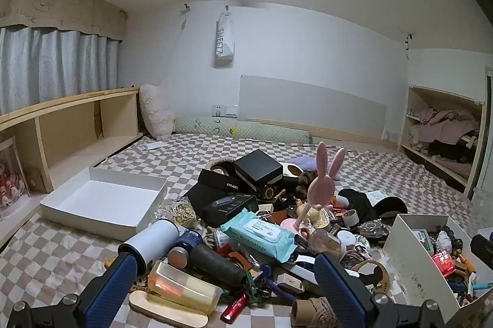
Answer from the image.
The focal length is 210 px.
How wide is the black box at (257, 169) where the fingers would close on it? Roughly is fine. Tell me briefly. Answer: Just about 11 centimeters.
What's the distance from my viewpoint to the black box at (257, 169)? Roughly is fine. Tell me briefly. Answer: Looks like 57 centimeters.
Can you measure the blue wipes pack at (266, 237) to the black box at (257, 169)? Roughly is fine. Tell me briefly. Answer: Roughly 24 centimeters.
